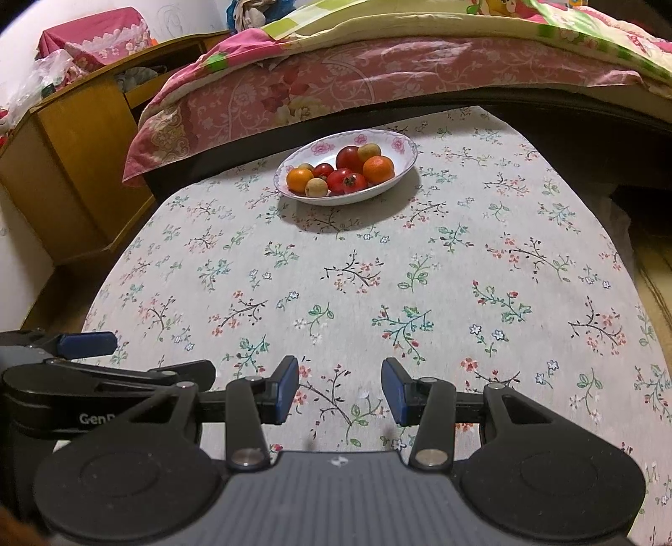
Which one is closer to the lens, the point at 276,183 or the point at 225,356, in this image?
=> The nearer one is the point at 225,356.
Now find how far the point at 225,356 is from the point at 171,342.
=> Somewhere around 0.071 m.
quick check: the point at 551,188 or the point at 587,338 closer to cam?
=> The point at 587,338 is nearer the lens.
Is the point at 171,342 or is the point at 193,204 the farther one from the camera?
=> The point at 193,204 is farther.
